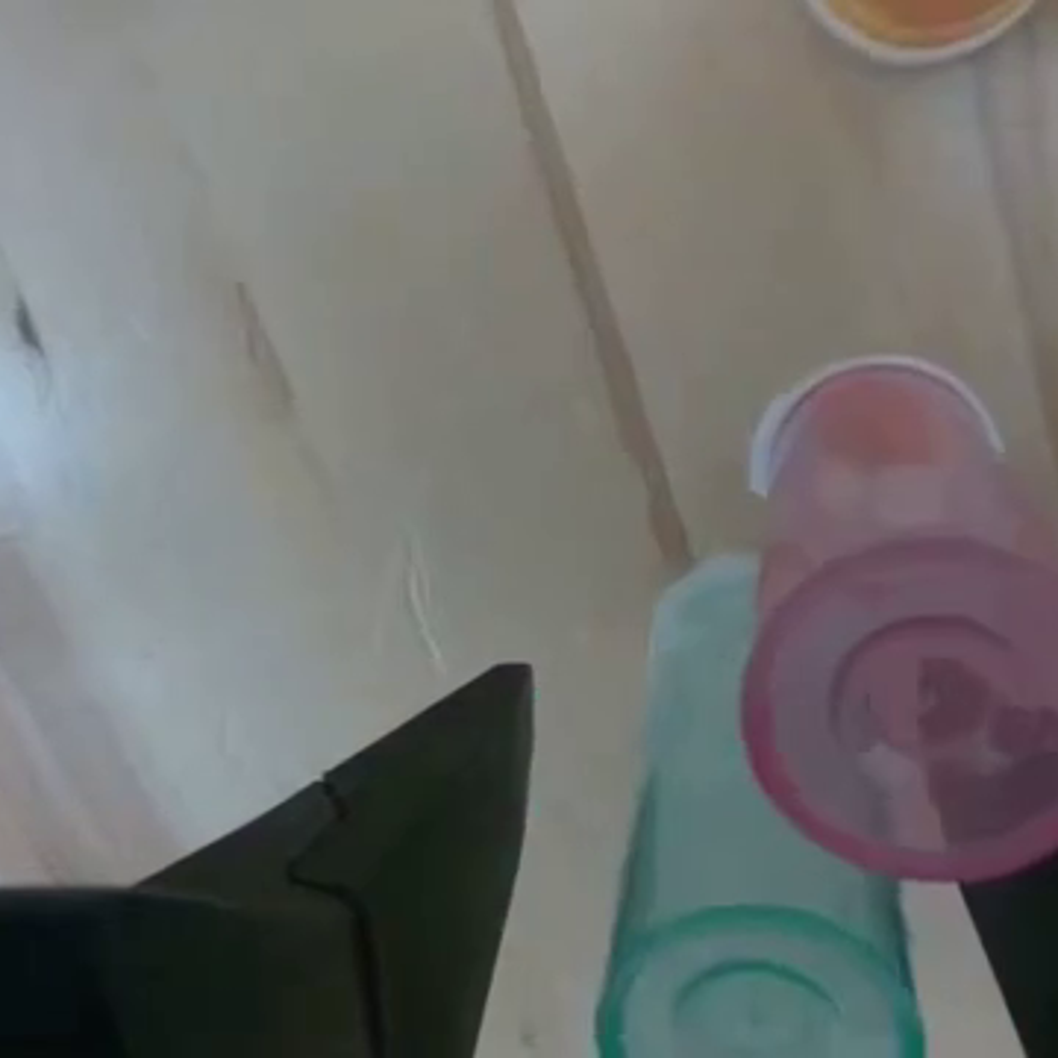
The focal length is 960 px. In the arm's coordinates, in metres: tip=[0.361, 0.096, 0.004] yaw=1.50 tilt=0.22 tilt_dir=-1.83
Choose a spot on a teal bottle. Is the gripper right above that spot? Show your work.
Teal bottle: at (753, 886)
Where the gripper would land: (732, 696)
Offset right in the image: about 0.006 m
Offset up in the image: about 0.007 m, after correcting for the viewing angle (in raw pixels, the point is below the landing spot)
Image right, in the arm's axes = (cos(yaw), sin(yaw)) = (cos(1.50), sin(1.50)) = (0.071, 0.997)
Image up, in the arm's axes = (-sin(yaw), cos(yaw)) = (-0.997, 0.071)
Move = offset right * image right + offset up * image up = 0.006 * (0.071, 0.997) + 0.007 * (-0.997, 0.071) = (-0.007, 0.006) m
Target = tip + move = (0.361, 0.096) + (-0.007, 0.006) = (0.354, 0.102) m
Distance to move = sqrt((-0.007)^2 + 0.006^2) = 0.009 m
Lined up (within 0.02 m)? 0.009 < 0.02, so yes
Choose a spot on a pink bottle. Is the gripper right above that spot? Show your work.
Pink bottle: at (930, 662)
Where the gripper would land: (732, 696)
Offset right in the image: about 0.016 m
Offset up in the image: about 0.027 m
Image right, in the arm's axes = (cos(yaw), sin(yaw)) = (cos(1.50), sin(1.50)) = (0.071, 0.997)
Image up, in the arm's axes = (-sin(yaw), cos(yaw)) = (-0.997, 0.071)
Move = offset right * image right + offset up * image up = 0.016 * (0.071, 0.997) + 0.027 * (-0.997, 0.071) = (-0.026, 0.018) m
Target = tip + move = (0.361, 0.096) + (-0.026, 0.018) = (0.335, 0.114) m
Distance to move = sqrt((-0.026)^2 + 0.018^2) = 0.032 m
Lined up (within 0.02 m)? 0.032 >= 0.02, so no
